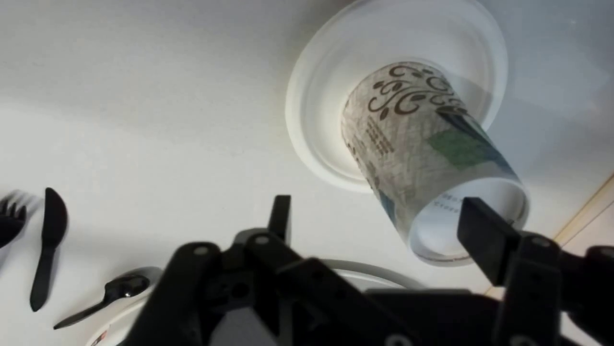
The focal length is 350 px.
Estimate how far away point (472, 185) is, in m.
0.149
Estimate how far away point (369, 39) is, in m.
0.217
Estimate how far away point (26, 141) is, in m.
0.232
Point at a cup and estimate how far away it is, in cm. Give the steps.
Pixel: (431, 162)
Opposite edges: (378, 198), (480, 126)
Span in the image = √((480 - 378)² + (198 - 126)²) = 125 px
Physical span ≈ 6.1 cm
Depth = focal length × physical span / span in the image = 350 × 6.1 / 125 = 17.1 cm
